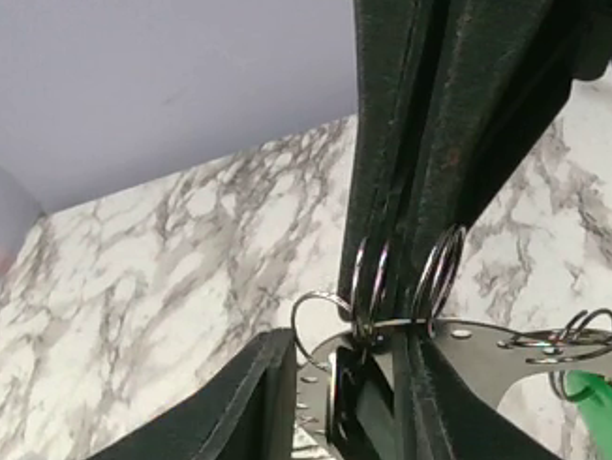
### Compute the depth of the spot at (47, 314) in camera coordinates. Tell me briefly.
Somewhere near 78.5cm.

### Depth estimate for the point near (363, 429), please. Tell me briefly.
Maybe 14.1cm.

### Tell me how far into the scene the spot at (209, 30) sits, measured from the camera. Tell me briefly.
About 77.6cm from the camera.

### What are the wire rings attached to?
A flat metal plate with holes

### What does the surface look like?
It is a white surface with grey, marble-like veins.

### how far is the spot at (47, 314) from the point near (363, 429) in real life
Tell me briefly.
Best guess: 70.3cm.

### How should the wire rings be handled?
Grip them gently so the thin wire doesn't bend or snag.

